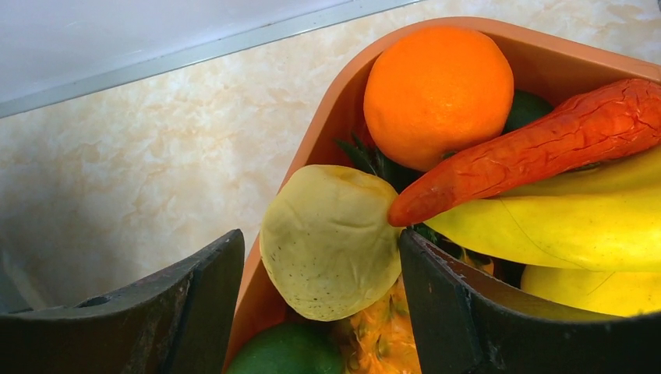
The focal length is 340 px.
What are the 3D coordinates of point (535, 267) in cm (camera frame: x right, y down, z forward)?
(10.0, 3.8, 16.3)

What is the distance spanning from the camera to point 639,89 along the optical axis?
0.455 feet

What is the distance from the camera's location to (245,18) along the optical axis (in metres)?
0.40

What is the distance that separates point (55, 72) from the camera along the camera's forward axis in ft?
1.46

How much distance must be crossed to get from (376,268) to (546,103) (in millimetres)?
147

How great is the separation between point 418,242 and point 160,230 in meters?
0.36

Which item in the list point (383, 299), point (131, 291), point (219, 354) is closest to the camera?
point (131, 291)

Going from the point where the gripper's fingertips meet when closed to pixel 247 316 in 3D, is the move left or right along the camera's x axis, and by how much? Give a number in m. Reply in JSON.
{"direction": "left", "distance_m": 0.046}

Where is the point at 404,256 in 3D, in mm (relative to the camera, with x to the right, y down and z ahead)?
(30, 27, 137)

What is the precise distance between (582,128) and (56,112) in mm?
576

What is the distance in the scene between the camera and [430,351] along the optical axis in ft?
0.34

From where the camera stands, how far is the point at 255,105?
38.9 centimetres

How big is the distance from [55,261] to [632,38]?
689mm

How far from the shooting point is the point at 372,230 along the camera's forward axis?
144 mm

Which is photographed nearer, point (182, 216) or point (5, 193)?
point (182, 216)

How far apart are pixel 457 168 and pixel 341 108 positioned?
0.268 feet

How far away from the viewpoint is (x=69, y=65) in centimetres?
43.4

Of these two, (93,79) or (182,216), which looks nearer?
(182,216)

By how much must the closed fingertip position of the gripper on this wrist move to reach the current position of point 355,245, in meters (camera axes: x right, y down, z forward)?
(0.014, 0.003, -0.006)

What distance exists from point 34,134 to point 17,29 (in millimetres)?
149

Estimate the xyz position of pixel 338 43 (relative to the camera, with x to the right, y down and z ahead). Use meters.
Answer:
(0.009, -0.163, 0.375)

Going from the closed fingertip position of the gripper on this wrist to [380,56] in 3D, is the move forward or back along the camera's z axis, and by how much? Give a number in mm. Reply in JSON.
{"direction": "forward", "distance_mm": 25}

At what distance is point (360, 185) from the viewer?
155 millimetres

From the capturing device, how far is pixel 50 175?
44.3cm

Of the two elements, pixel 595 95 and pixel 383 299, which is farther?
pixel 383 299

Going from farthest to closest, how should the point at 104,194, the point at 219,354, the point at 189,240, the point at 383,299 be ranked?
the point at 104,194 → the point at 189,240 → the point at 383,299 → the point at 219,354

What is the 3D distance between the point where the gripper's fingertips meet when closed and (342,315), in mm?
39
